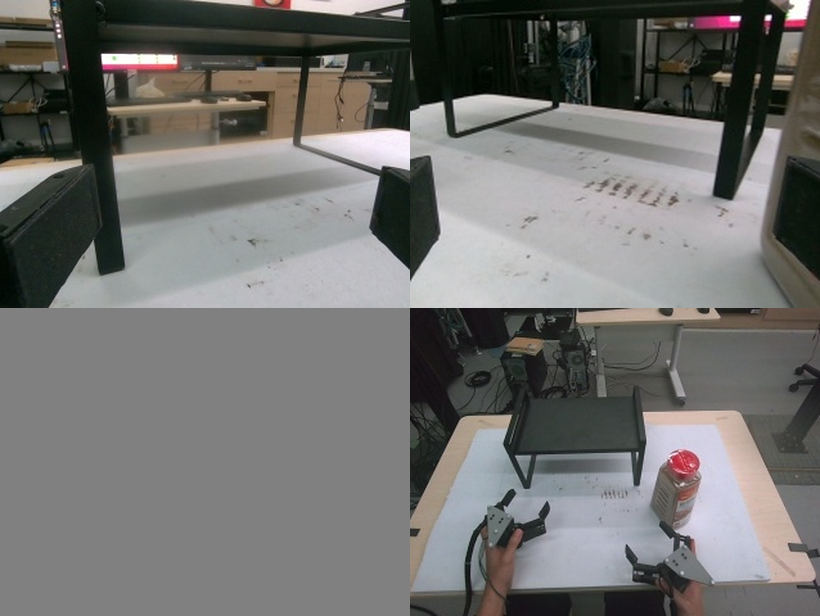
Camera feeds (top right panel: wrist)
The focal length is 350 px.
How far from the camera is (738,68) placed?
23.5 cm

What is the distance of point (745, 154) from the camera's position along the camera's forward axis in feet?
1.159

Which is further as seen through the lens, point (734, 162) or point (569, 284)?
point (734, 162)

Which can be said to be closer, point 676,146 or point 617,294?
point 617,294

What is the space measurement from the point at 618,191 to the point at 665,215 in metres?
0.046

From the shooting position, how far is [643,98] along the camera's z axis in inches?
128.08

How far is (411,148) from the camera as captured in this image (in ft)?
1.146

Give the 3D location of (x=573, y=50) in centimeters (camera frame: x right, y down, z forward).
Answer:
(-27.7, -69.4, 230.8)

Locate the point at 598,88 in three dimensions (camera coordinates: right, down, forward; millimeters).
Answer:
(-132, -489, 2618)

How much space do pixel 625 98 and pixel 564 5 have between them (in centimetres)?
246.8

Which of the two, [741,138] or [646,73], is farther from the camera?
[646,73]

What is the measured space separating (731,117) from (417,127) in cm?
38.7

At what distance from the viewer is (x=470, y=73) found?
4.417 feet

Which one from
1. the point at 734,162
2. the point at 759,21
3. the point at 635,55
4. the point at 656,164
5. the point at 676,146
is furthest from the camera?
the point at 635,55

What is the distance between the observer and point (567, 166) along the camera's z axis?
0.318 meters

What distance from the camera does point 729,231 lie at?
22.4 centimetres

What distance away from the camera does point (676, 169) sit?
12.55 inches

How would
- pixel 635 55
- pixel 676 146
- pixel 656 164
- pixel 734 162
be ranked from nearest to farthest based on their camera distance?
pixel 734 162 < pixel 656 164 < pixel 676 146 < pixel 635 55

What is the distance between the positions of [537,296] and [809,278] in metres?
0.115

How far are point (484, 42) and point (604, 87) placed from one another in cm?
131.2

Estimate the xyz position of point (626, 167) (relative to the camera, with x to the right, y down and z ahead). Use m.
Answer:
(0.010, 0.012, 0.320)

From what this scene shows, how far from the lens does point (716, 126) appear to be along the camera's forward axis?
0.470 meters

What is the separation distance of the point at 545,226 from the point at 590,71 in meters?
2.386
